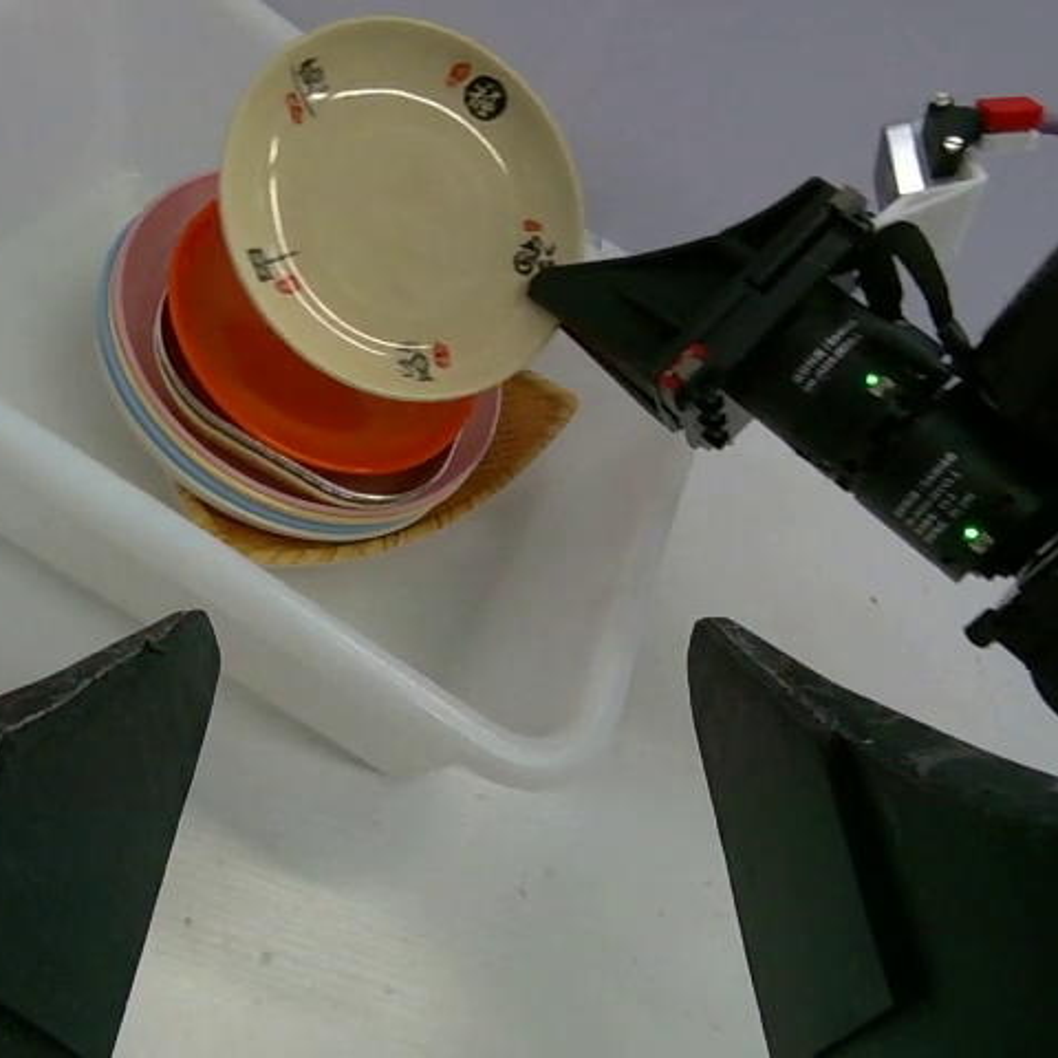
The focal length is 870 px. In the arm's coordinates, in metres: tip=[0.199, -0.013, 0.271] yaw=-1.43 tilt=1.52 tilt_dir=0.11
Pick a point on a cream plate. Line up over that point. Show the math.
Cream plate: pixel (389, 210)
Where the gripper would land: (148, 919)
Offset right in the picture ≈ 0.010 m
Offset up in the picture ≈ 0.247 m
Picture right, in the arm's axes = (cos(yaw), sin(yaw)) = (cos(-1.43), sin(-1.43)) = (0.140, -0.990)
Picture up, in the arm's axes = (-sin(yaw), cos(yaw)) = (0.990, 0.140)
Move = offset right × picture right + offset up × picture up = 0.010 × (0.140, -0.990) + 0.247 × (0.990, 0.140) = (0.246, 0.025) m
Goal = tip + move = (0.199, -0.013) + (0.246, 0.025) = (0.445, 0.012) m
Length of the move = √(0.246² + 0.025²) = 0.247 m
Lined up already (within 0.02 m)? 0.247 ≥ 0.02, so no
